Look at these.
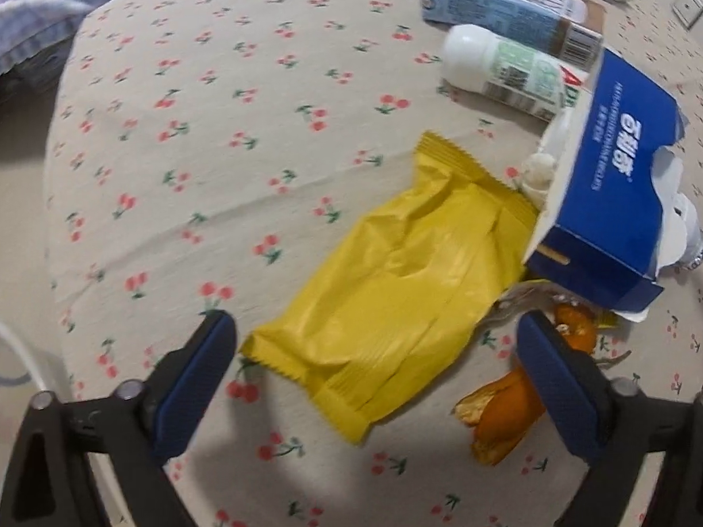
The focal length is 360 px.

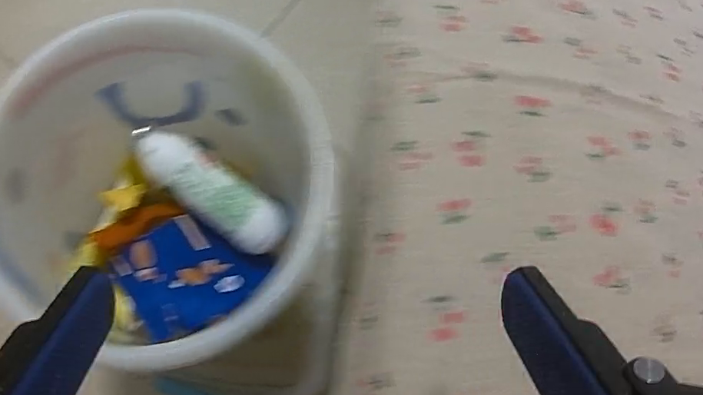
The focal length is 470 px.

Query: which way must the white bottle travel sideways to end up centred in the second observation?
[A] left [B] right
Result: B
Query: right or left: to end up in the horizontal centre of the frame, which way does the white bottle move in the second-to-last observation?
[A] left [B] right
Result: A
